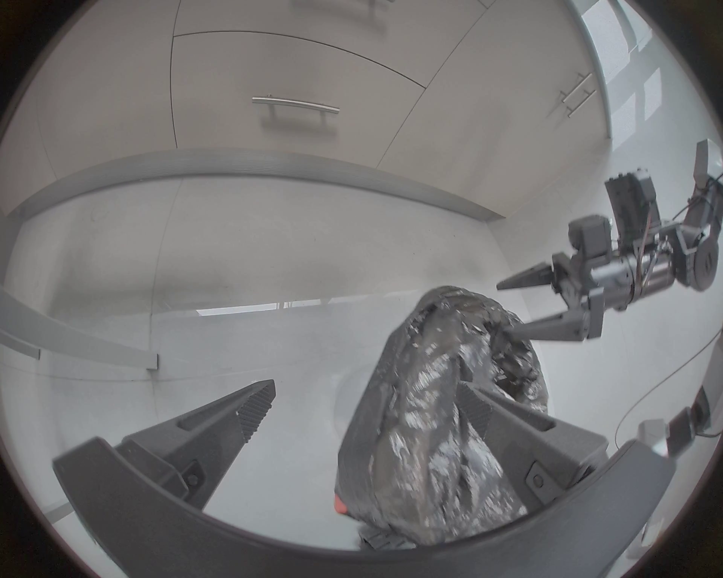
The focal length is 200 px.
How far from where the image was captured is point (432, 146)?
0.400m

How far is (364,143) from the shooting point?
0.368 metres

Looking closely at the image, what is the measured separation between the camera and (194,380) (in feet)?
0.717

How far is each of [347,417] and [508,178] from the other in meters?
0.859

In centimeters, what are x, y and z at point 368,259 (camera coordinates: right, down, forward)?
(1.7, -6.9, 45.3)

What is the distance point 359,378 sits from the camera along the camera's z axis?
330 millimetres

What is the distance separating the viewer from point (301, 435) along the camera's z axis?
0.250 m

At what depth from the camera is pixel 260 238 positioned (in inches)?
14.13

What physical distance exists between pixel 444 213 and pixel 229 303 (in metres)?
0.786

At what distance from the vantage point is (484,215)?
85.1 centimetres

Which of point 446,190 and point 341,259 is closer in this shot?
point 341,259

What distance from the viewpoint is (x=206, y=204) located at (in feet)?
1.081

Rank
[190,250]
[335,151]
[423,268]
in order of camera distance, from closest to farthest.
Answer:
[190,250], [335,151], [423,268]

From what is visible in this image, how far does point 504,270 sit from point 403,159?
27.81 inches

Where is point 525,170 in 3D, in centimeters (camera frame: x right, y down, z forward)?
(59.0, -42.7, 50.0)

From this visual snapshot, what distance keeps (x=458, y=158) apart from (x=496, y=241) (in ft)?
2.026

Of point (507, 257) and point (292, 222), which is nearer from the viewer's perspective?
point (292, 222)

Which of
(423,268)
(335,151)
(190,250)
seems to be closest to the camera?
(190,250)

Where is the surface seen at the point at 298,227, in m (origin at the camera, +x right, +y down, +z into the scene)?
(-0.139, -0.136, 0.406)

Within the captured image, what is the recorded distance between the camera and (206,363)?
0.778ft

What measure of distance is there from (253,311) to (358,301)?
200mm

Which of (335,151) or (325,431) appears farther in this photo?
(335,151)

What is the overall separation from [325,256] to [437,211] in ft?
1.758
